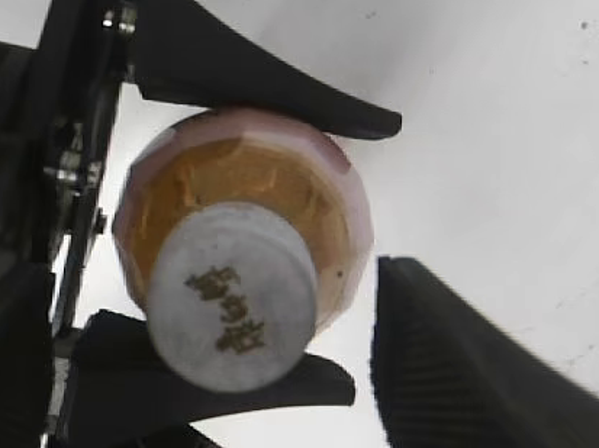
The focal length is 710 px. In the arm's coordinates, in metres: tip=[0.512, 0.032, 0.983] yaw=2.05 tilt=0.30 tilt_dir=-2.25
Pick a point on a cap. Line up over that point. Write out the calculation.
Cap: pixel (232, 296)
Going straight down, the gripper lands at: (214, 315)
Offset right in the image ≈ 0.003 m
Offset up in the image ≈ 0.006 m
Image right, in the arm's axes = (cos(yaw), sin(yaw)) = (cos(2.05), sin(2.05)) = (-0.461, 0.887)
Image up, in the arm's axes = (-sin(yaw), cos(yaw)) = (-0.887, -0.461)
Move = offset right · image right + offset up · image up = 0.003 · (-0.461, 0.887) + 0.006 · (-0.887, -0.461) = (-0.007, 0.000) m
Target = tip + move = (0.512, 0.032) + (-0.007, 0.000) = (0.505, 0.032) m
Distance to move = √((-0.007)² + 0.000²) = 0.007 m
Lined up before moving (within 0.02 m)? 0.007 < 0.02, so yes
